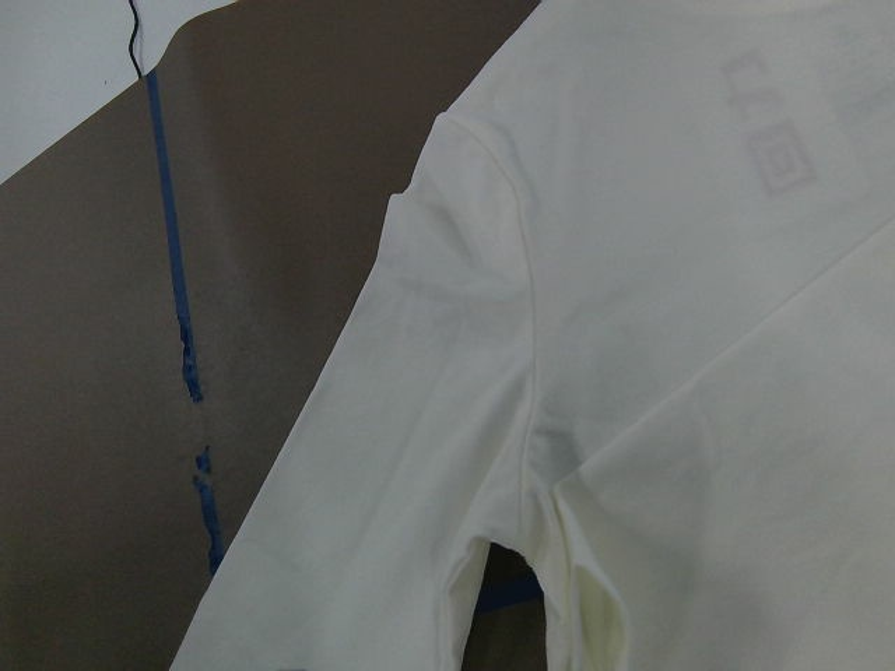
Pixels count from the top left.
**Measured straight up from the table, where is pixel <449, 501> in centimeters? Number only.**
0.0

